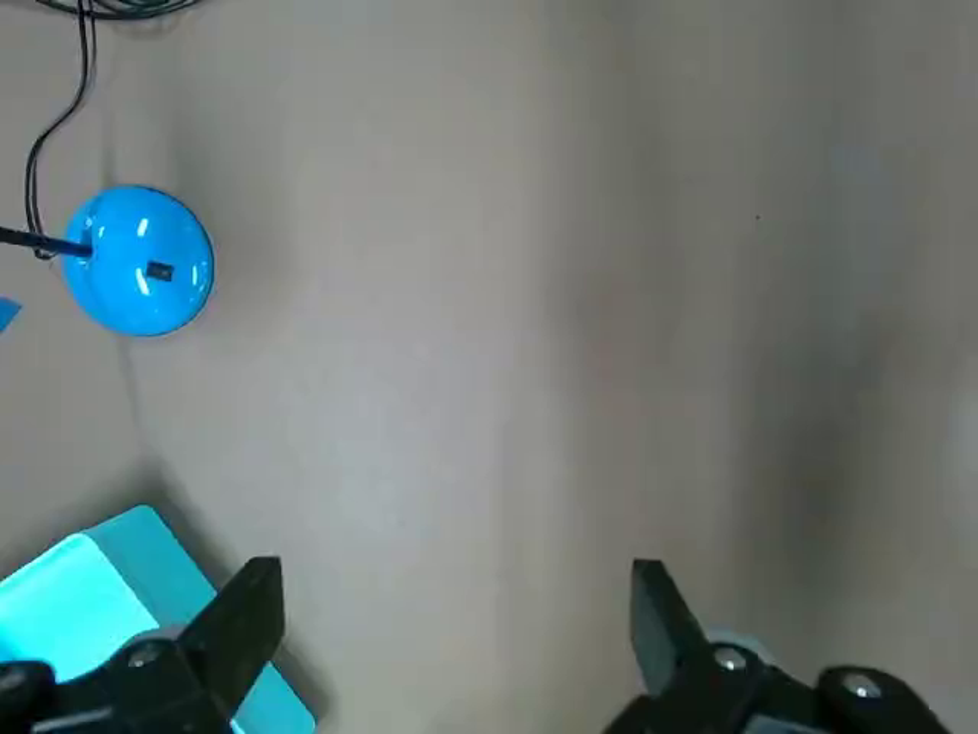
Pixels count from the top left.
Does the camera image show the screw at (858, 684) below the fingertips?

Yes

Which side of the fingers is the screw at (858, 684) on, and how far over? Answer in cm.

Right: 6.5 centimeters

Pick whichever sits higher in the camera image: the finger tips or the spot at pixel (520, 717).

The finger tips

